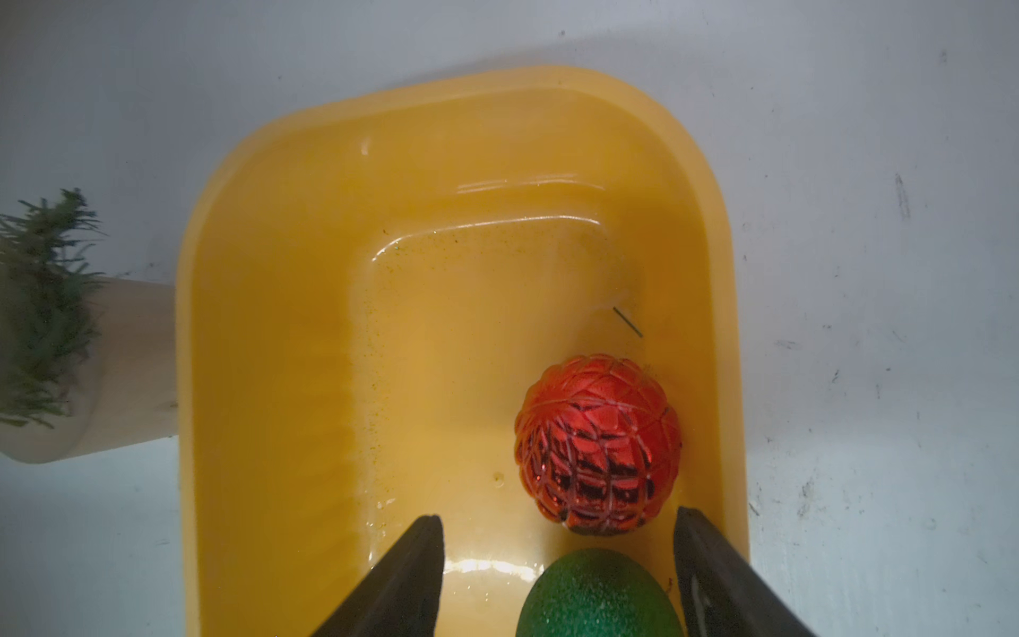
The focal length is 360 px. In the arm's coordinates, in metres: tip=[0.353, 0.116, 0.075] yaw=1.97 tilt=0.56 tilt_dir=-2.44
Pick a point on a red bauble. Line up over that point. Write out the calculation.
Red bauble: pixel (599, 443)
Going straight down, the gripper lands at: (548, 504)
Error right in the image ≈ 0.016 m
Error up in the image ≈ 0.019 m
Image right, in the arm's axes = (cos(yaw), sin(yaw)) = (cos(1.97), sin(1.97)) = (-0.389, 0.921)
Image up, in the arm's axes = (-sin(yaw), cos(yaw)) = (-0.921, -0.389)
Move = error right × image right + error up × image up = 0.016 × (-0.389, 0.921) + 0.019 × (-0.921, -0.389) = (-0.024, 0.007) m
Goal = tip + move = (0.353, 0.116) + (-0.024, 0.007) = (0.329, 0.123) m
Distance to move = √((-0.024)² + 0.007²) = 0.025 m
Lined up before the move (within 0.02 m)? 0.025 ≥ 0.02, so no
